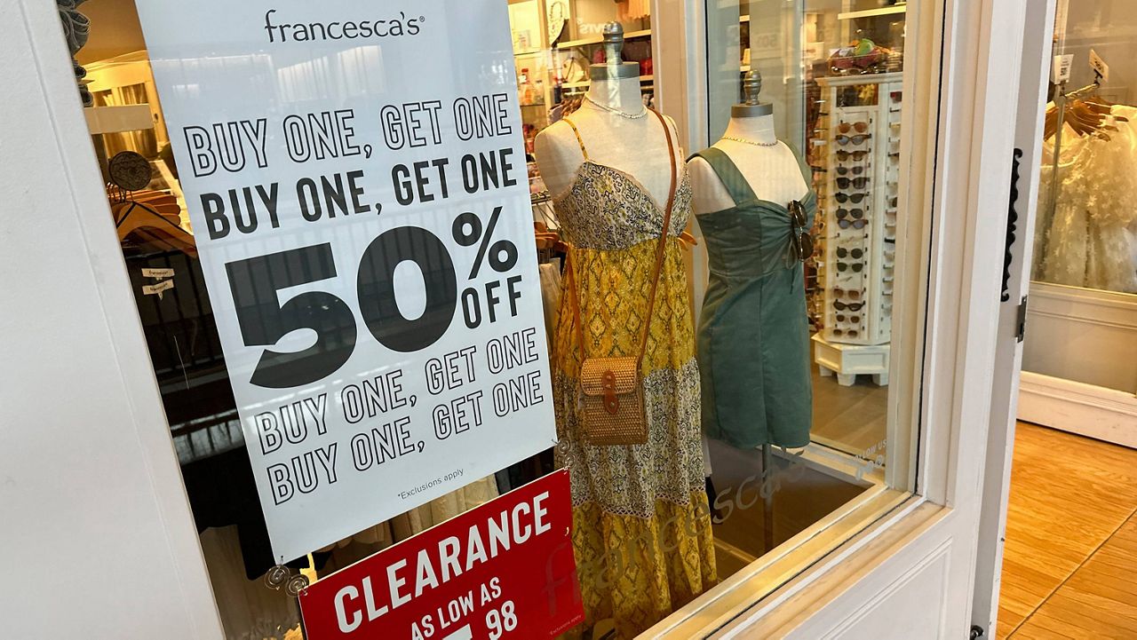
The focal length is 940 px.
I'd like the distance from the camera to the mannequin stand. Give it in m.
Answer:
2.20 meters.
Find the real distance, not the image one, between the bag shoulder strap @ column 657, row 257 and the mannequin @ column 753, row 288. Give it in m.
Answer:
0.35 meters.
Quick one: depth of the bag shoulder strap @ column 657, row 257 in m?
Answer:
1.88 meters.
